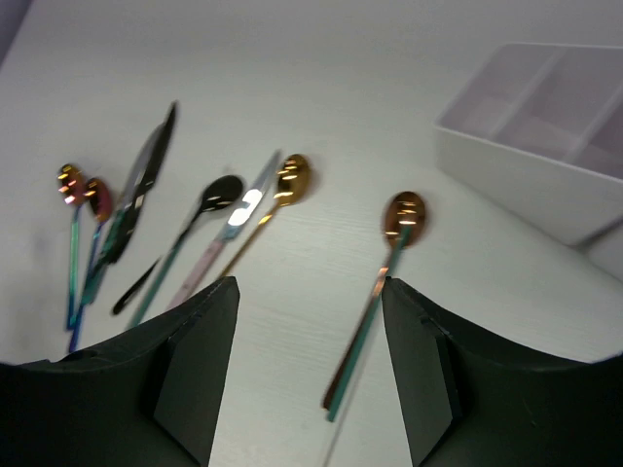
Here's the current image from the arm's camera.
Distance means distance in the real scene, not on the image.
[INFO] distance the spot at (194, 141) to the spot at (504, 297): 37.0 centimeters.
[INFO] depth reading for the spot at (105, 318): 42.5 centimeters.
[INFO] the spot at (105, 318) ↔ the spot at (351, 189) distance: 30.7 centimeters.
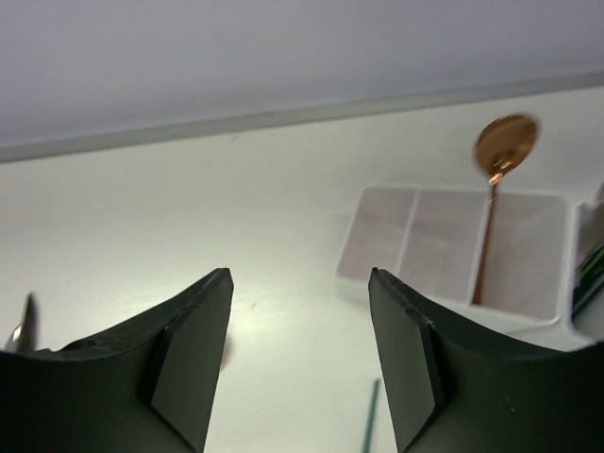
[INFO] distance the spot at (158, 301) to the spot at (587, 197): 46.4 centimeters.
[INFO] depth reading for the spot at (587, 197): 38.9 centimeters.
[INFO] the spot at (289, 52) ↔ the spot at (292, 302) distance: 26.5 centimeters.
